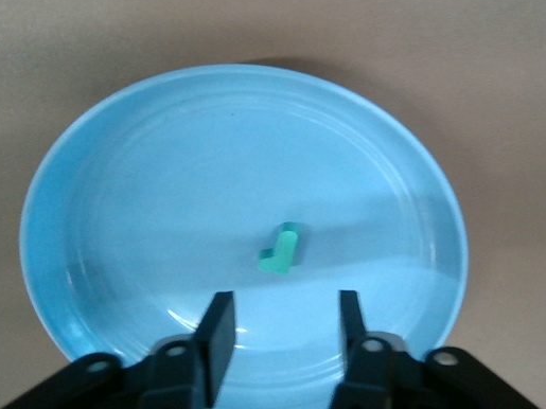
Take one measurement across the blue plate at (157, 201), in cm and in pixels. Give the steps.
Physical size ≈ 19.0 cm
Edges: (39, 167), (459, 306)
Size in pixels = sqrt((459 - 39)^2 + (306 - 167)^2) = 442 px
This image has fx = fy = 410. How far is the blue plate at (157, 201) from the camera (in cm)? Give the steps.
Depth = focal length * physical size / size in pixels = 410 * 19.0 / 442 = 17.6 cm
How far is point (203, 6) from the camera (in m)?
0.166
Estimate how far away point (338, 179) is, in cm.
18.8
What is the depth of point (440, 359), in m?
0.107
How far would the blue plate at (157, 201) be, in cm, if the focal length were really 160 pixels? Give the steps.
Depth = focal length * physical size / size in pixels = 160 * 19.0 / 442 = 6.9 cm
